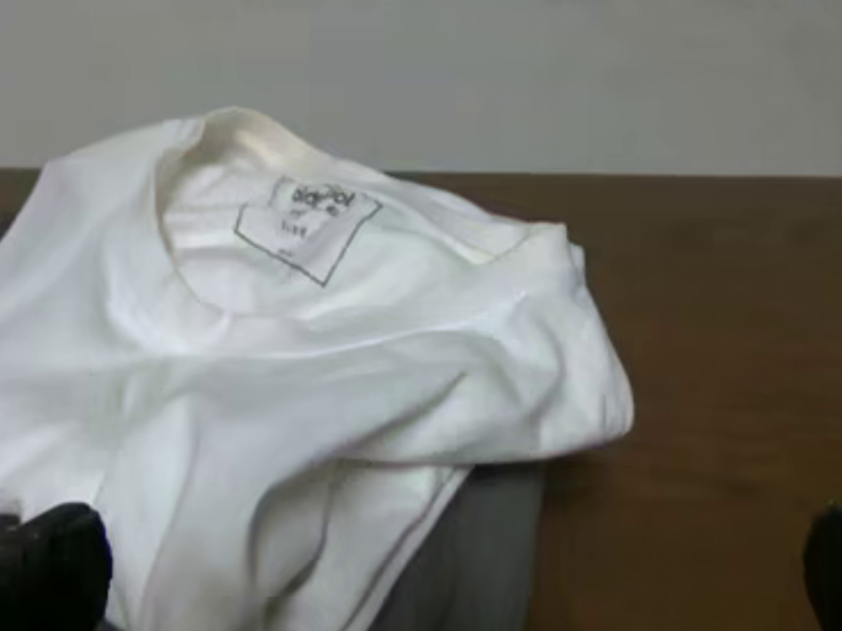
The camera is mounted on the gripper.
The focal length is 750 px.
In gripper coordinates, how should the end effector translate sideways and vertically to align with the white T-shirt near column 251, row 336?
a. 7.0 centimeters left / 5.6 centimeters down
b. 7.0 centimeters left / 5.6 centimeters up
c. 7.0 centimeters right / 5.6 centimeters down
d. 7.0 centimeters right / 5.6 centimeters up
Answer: a.
